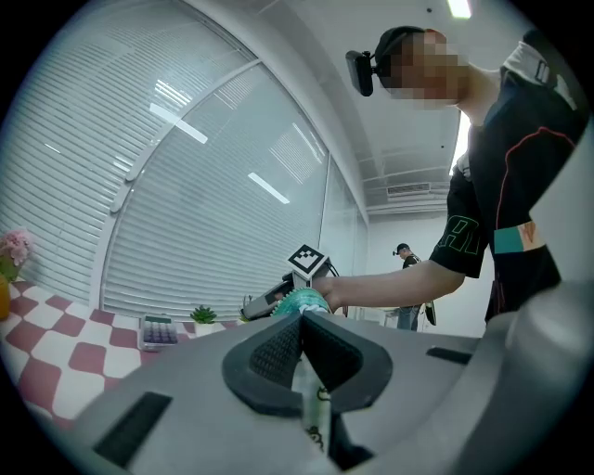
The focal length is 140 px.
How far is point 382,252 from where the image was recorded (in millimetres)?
2741

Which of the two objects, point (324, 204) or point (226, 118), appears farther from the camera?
point (324, 204)

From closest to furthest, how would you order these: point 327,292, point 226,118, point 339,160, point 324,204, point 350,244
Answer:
1. point 327,292
2. point 226,118
3. point 324,204
4. point 339,160
5. point 350,244

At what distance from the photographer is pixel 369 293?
0.221 metres

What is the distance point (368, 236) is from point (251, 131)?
10.123 ft

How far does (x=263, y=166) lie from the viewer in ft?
2.202

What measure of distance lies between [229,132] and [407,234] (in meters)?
3.440

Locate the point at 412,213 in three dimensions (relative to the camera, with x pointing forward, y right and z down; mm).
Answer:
(2685, 2632, -587)

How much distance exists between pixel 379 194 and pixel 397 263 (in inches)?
63.49

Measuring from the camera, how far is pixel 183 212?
391mm

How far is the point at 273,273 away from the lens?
722 mm

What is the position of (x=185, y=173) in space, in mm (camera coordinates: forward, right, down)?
(385, -395, -232)

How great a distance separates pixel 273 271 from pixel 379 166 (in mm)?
2828

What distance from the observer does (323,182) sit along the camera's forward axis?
3.969ft

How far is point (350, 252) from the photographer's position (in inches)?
70.63

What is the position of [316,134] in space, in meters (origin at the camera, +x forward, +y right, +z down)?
(1.170, 0.181, -1.025)

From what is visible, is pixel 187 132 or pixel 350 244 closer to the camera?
pixel 187 132

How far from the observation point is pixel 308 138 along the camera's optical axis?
1.041 meters

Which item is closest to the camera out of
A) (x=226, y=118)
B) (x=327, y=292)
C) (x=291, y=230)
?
(x=327, y=292)

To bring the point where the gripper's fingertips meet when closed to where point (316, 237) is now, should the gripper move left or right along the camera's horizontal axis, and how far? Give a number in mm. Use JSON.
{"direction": "right", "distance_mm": 137}

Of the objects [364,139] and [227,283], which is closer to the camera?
[227,283]

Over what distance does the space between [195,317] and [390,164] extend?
10.633 feet

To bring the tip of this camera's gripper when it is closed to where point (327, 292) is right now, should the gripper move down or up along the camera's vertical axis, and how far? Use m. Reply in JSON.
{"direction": "down", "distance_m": 0.044}

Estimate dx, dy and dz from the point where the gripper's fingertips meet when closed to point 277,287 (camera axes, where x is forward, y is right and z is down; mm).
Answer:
(136, -45, 34)

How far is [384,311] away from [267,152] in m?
2.239

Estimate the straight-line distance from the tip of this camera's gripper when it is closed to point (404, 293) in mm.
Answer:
202

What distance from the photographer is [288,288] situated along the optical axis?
24.6cm
